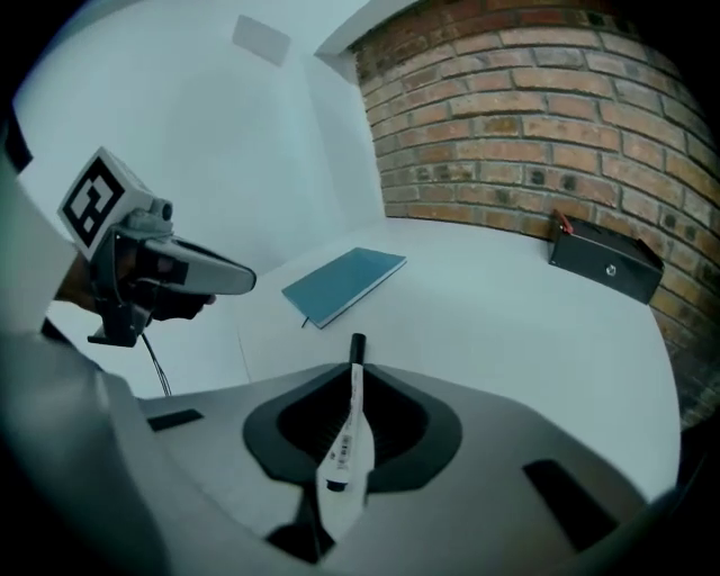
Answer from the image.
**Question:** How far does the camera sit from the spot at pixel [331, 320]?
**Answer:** Depth: 23.6 centimeters.

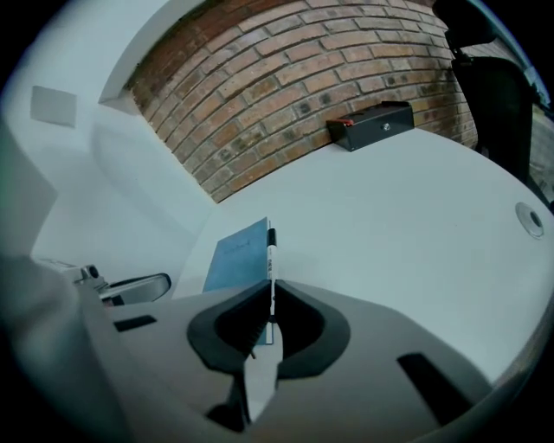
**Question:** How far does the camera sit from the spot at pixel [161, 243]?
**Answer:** Depth: 31.6 centimeters.

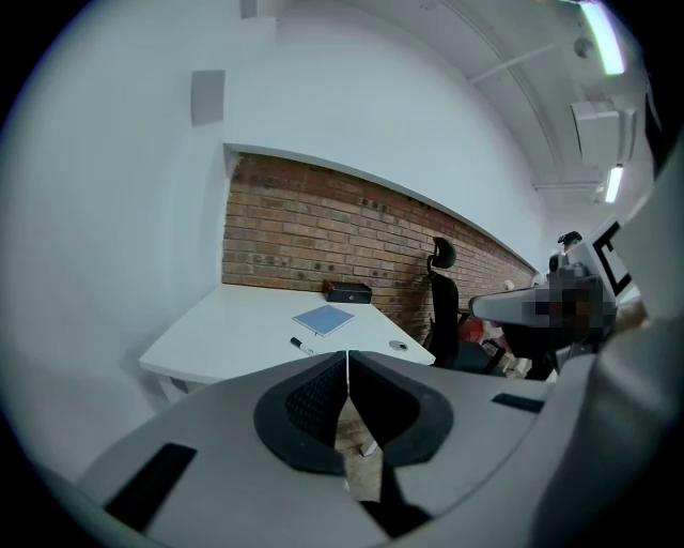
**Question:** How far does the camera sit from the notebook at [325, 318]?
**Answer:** Depth: 61.5 centimeters.

